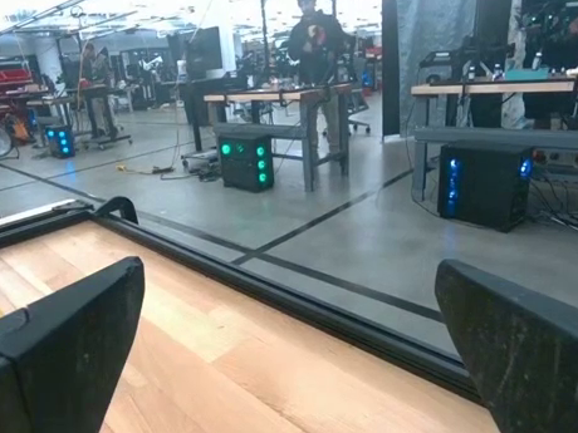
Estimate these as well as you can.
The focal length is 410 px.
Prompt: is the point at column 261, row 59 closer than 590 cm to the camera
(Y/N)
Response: Y

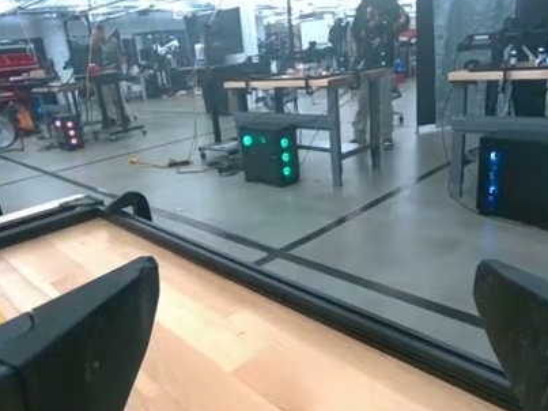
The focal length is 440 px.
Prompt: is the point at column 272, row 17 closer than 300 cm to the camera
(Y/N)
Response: N

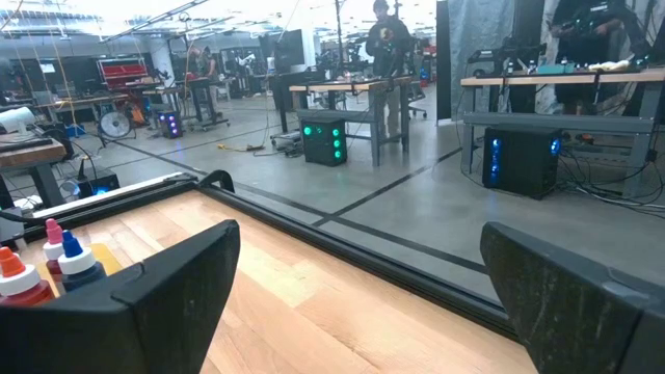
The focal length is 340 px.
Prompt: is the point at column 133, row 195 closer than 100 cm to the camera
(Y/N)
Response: Y

